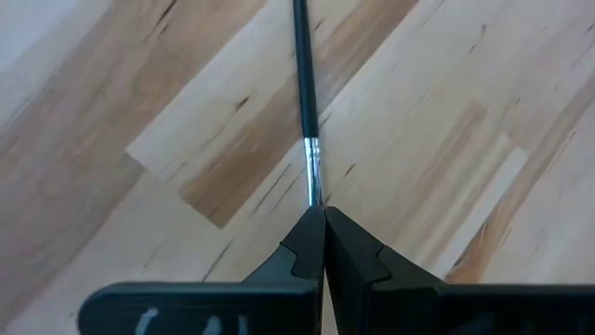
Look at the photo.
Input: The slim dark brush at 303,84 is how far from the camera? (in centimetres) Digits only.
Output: 11.6
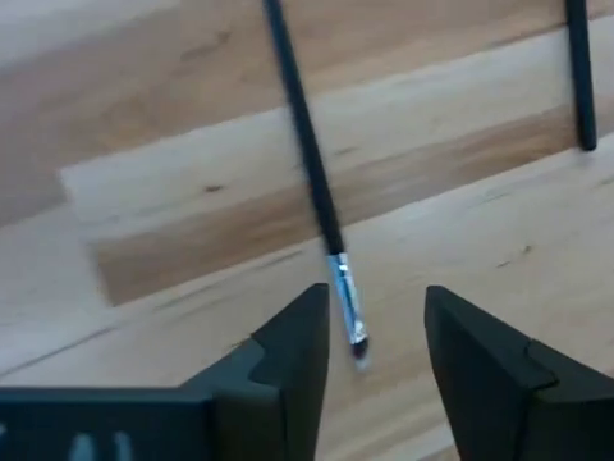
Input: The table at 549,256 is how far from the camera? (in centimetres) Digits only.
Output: 15.0
